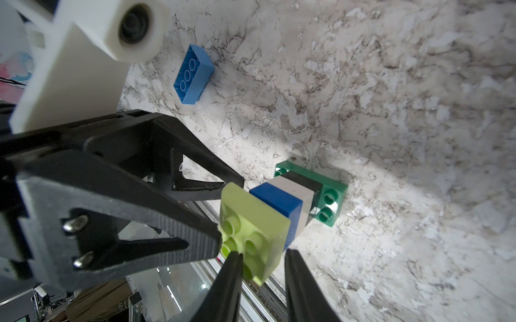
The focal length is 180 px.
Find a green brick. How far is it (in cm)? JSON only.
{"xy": [253, 227], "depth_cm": 9.1}
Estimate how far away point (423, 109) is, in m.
0.119
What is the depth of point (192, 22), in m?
0.243
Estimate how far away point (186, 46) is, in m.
0.259
